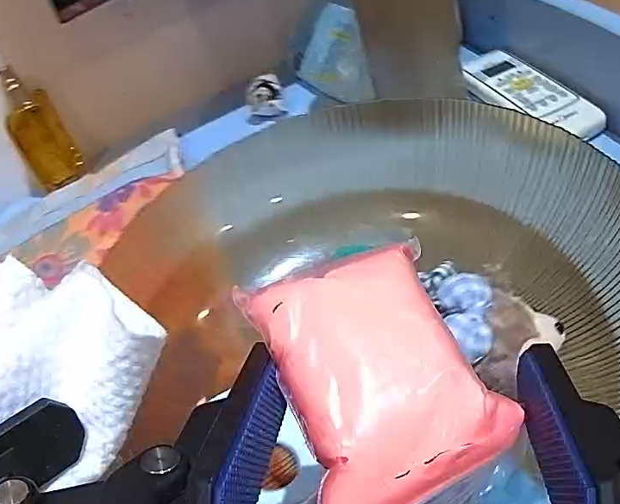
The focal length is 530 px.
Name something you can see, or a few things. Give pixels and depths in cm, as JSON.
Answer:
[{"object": "coral-pink soft plastic pouch", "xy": [374, 367], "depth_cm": 10.7}]

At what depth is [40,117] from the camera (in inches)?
17.57

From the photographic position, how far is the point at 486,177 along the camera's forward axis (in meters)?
0.299

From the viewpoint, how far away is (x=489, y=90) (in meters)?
0.377

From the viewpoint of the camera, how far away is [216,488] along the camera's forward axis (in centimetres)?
7.9

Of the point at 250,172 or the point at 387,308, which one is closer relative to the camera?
the point at 387,308

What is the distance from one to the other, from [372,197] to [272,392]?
0.768 ft

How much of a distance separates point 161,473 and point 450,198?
27.0 centimetres

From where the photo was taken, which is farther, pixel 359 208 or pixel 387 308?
pixel 359 208

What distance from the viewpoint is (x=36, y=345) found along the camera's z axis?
0.125 m

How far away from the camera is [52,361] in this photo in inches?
4.97

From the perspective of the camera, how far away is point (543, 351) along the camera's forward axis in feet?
0.349

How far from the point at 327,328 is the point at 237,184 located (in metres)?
0.216

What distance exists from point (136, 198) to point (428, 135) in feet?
0.776

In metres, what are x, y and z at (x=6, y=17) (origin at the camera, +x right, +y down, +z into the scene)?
(-0.290, -0.205, 0.399)

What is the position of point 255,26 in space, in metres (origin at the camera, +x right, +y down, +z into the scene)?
(-0.060, -0.222, 0.496)

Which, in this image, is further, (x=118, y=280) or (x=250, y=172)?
(x=250, y=172)

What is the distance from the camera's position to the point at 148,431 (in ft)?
0.823
